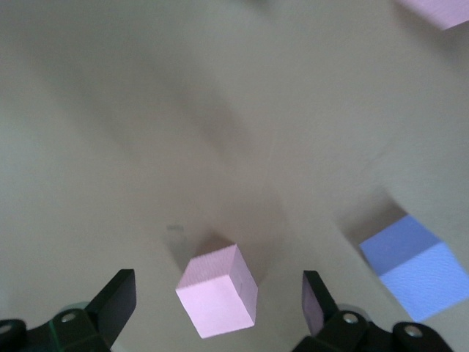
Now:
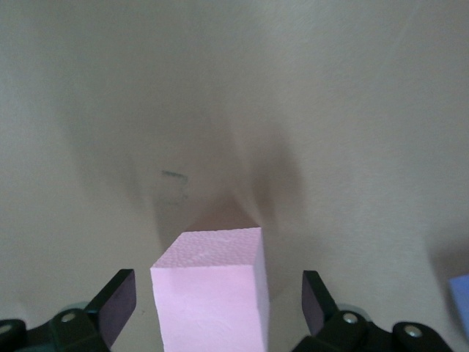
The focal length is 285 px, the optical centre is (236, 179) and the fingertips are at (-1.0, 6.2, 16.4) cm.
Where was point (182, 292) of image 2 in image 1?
[197, 299]
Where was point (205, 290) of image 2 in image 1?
[206, 295]
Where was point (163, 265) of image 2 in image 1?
[182, 287]
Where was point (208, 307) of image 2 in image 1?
[211, 303]
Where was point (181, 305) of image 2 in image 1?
[199, 305]
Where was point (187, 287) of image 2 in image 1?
[196, 296]
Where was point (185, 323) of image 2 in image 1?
[201, 315]
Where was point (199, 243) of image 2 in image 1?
[200, 265]
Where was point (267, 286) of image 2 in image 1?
[251, 278]
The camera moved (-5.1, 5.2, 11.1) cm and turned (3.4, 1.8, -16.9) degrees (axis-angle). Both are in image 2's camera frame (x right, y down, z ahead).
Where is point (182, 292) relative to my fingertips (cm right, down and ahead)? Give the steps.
Same point in image 1: (197, 299)
Lens distortion: small
Without the rotation = (197, 299) rotated by (-3.4, -1.8, 16.9) degrees = (150, 301)
Parallax in x = 150 - 182 = -32 px
Pixels from centre = 150 - 236 = -86 px
Depth = (focal length * move right - pixels from centre * move ahead) / parallax = (285 * (-5.1) - (-86) * 11.1) / (-32) = (-1453.5 - (-954.6)) / (-32) = -498.9 / (-32) = 15.6 cm
Right of the camera = (x - centre x) * depth / focal length = (182 - 236) * 15.6 / 285 = -3.0 cm
Down from the camera = (y - centre y) * depth / focal length = (292 - 179) * 15.6 / 285 = 6.2 cm
From the fingertips = (right, down, depth) - fingertips = (-3.0, 6.2, 15.6) - (-1.0, 6.2, 16.4) = (-2.0, 0.0, -0.8) cm
Would closing now pinch that exact spot? yes
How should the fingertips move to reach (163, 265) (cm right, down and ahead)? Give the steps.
Same point in image 1: (182, 287)
Lens distortion: small
Without the rotation = (182, 287) rotated by (-3.4, -1.8, 16.9) degrees = (139, 285)
Parallax in x = 139 - 163 = -24 px
Pixels from centre = 139 - 236 = -97 px
Depth = (focal length * move right - pixels from centre * move ahead) / parallax = (285 * (-5.1) - (-97) * 11.1) / (-24) = (-1453.5 - (-1076.7)) / (-24) = -376.8 / (-24) = 15.7 cm
Right of the camera = (x - centre x) * depth / focal length = (163 - 236) * 15.7 / 285 = -4.0 cm
Down from the camera = (y - centre y) * depth / focal length = (265 - 179) * 15.7 / 285 = 4.7 cm
From the fingertips = (right, down, depth) - fingertips = (-4.0, 4.7, 15.7) - (-1.0, 6.2, 16.4) = (-3.0, -1.5, -0.7) cm
Would closing now pinch that exact spot? maybe
